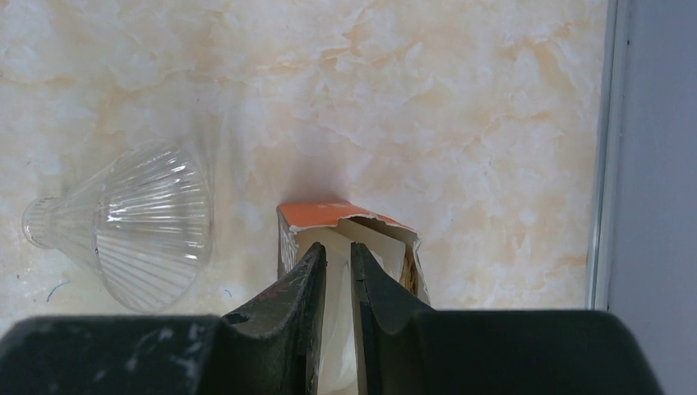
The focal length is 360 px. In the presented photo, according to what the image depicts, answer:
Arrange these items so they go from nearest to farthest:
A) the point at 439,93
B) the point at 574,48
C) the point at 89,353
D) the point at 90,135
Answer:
the point at 89,353 → the point at 90,135 → the point at 439,93 → the point at 574,48

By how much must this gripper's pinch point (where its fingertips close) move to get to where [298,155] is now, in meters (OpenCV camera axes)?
(-0.032, -0.052, 0.108)

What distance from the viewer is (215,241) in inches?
9.80

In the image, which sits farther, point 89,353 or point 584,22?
point 584,22

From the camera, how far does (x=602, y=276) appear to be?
0.330 m

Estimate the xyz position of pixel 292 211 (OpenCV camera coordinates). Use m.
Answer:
(-0.035, 0.007, 0.219)

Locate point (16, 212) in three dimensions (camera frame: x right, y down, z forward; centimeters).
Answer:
(-20.9, 0.8, 22.2)

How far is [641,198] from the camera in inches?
13.58

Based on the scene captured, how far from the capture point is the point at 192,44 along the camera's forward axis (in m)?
0.236

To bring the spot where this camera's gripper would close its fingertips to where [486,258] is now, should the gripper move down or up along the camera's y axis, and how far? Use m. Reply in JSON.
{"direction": "down", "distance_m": 0.029}

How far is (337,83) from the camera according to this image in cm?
25.8

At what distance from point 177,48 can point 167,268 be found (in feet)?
0.488

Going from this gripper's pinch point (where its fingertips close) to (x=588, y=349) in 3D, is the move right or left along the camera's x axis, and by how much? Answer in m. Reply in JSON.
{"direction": "right", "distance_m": 0.026}

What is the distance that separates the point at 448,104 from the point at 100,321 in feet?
0.916

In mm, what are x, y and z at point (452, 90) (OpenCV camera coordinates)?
(81, -85, 278)

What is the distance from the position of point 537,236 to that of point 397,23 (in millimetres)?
211

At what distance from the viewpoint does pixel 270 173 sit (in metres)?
0.253

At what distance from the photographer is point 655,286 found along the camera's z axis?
33.4 centimetres

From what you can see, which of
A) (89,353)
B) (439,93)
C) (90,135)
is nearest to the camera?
(89,353)

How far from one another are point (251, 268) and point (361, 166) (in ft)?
0.359

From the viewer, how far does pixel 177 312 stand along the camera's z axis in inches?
9.80

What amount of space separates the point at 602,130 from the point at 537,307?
0.549 feet

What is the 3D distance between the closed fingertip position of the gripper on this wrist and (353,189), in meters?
0.122

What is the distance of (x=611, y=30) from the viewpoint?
1.015 ft

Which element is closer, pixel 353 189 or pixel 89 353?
pixel 89 353

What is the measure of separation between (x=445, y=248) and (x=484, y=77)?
0.460ft

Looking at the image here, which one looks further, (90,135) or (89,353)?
(90,135)
